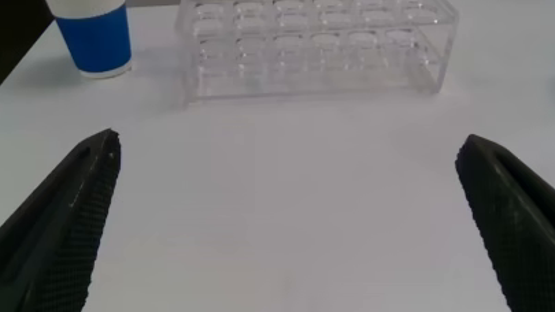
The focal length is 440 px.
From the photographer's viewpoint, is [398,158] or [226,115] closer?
[398,158]

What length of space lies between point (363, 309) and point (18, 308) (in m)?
0.212

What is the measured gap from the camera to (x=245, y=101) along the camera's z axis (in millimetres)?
412

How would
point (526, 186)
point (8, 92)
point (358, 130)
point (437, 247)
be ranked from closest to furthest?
point (526, 186)
point (437, 247)
point (358, 130)
point (8, 92)

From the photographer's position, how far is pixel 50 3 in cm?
40.0

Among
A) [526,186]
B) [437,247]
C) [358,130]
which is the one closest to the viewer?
[526,186]

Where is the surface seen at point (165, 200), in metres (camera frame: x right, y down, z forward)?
(-0.081, 0.032, 0.315)

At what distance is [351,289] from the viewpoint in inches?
10.20

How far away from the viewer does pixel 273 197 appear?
1.039ft

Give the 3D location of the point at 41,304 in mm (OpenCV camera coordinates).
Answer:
(-40, 25, 72)

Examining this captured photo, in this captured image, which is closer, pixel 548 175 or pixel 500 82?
pixel 548 175

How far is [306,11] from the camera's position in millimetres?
403

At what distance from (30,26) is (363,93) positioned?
253.6 cm

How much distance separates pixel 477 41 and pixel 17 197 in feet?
1.562

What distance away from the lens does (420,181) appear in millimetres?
329

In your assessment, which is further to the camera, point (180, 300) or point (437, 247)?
point (437, 247)

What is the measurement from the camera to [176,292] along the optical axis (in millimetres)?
256

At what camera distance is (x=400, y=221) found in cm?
29.9

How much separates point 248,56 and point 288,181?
0.130 m

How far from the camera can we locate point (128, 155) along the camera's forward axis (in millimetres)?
354

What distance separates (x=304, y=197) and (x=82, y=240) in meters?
0.236

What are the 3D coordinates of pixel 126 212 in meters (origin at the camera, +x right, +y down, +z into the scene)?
(-0.106, 0.040, 0.305)
